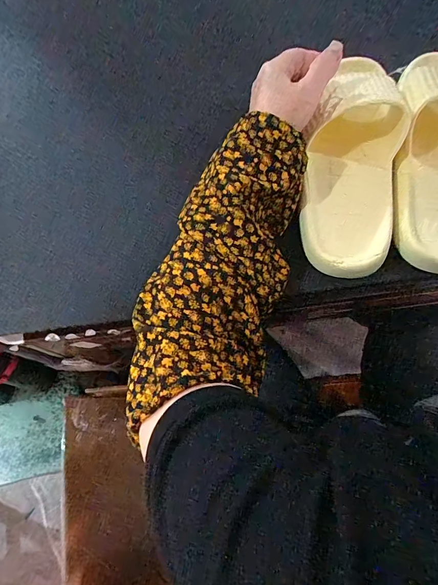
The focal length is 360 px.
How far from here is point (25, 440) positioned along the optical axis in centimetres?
78.2

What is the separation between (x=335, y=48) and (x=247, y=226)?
184mm

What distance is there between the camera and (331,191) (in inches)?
14.35

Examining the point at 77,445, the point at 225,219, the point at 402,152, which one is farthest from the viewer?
the point at 77,445

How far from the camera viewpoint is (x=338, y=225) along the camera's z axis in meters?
0.349

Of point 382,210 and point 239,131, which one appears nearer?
point 239,131

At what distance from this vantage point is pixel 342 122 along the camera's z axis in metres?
0.399

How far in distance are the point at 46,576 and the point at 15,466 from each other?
41.6cm

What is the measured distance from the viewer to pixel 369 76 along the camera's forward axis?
372mm

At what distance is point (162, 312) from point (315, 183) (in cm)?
21.1

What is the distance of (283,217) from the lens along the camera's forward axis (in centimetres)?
35.0

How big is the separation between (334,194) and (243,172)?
0.360 ft

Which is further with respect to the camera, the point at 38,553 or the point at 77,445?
the point at 38,553

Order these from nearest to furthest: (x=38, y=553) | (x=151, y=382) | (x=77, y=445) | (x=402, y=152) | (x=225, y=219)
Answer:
(x=151, y=382), (x=225, y=219), (x=402, y=152), (x=77, y=445), (x=38, y=553)

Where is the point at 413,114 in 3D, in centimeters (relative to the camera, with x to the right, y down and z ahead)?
(18.9, -17.3, 34.6)

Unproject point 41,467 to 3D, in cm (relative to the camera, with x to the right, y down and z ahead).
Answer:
(-37.8, 37.3, 75.9)

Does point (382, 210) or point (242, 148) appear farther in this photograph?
point (382, 210)

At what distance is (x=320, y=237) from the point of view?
0.341m

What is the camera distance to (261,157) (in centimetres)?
31.2

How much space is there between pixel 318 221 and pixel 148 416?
240 millimetres

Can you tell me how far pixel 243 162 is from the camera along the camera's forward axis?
1.029 feet

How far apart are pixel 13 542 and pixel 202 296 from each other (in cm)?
110.5

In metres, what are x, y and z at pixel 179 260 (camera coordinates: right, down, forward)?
(-0.032, -0.026, 0.294)
